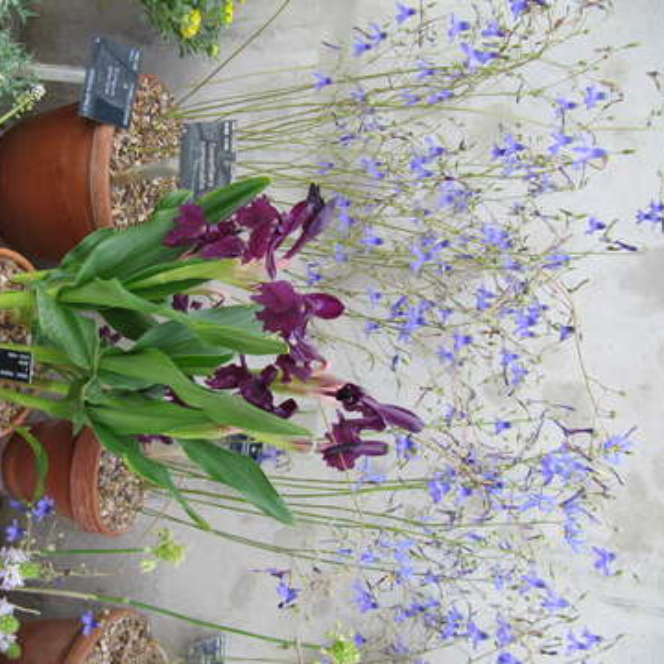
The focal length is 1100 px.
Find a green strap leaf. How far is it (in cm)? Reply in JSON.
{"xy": [196, 323], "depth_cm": 93.7}
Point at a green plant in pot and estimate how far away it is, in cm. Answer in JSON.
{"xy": [185, 343], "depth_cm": 104.1}
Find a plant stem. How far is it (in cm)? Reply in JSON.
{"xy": [155, 609], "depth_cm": 110.9}
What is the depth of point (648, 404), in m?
1.50
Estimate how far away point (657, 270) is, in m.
1.51
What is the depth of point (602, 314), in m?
1.51
